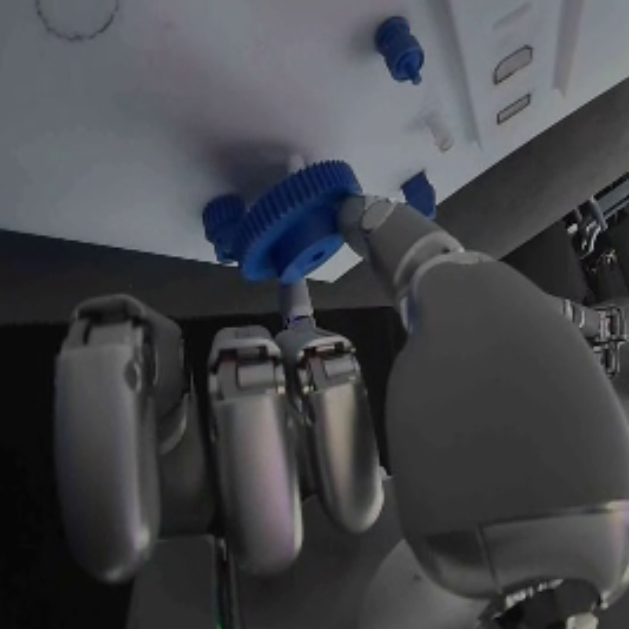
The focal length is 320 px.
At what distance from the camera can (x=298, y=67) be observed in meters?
0.100

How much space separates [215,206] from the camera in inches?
5.62

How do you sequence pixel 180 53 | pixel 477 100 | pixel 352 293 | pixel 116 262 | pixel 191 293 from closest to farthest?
pixel 180 53
pixel 477 100
pixel 116 262
pixel 191 293
pixel 352 293

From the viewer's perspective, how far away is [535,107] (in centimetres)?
14.8

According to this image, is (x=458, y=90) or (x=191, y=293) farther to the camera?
(x=191, y=293)

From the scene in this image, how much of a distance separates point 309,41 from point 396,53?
0.030m

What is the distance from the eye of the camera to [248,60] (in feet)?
0.300

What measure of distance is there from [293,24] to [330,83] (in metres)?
0.029

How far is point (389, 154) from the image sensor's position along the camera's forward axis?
163mm

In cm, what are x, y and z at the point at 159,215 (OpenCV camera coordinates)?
(-7.3, -3.5, 13.7)

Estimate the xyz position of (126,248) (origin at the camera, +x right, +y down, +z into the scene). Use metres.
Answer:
(-0.096, -0.025, 0.148)

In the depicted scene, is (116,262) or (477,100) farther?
(116,262)

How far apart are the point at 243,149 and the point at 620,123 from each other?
39.8 cm

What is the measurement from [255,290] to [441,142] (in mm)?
171

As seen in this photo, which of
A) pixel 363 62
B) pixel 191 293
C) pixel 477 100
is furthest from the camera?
pixel 191 293

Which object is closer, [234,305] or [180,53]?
[180,53]

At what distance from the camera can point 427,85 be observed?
0.124 metres

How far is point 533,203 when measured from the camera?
0.353 metres

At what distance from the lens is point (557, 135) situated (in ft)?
0.677

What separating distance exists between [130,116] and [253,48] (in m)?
0.044

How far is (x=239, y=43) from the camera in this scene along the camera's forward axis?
8.5cm

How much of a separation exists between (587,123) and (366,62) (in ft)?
0.855

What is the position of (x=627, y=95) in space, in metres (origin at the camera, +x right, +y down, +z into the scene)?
(0.283, -0.168, 0.167)
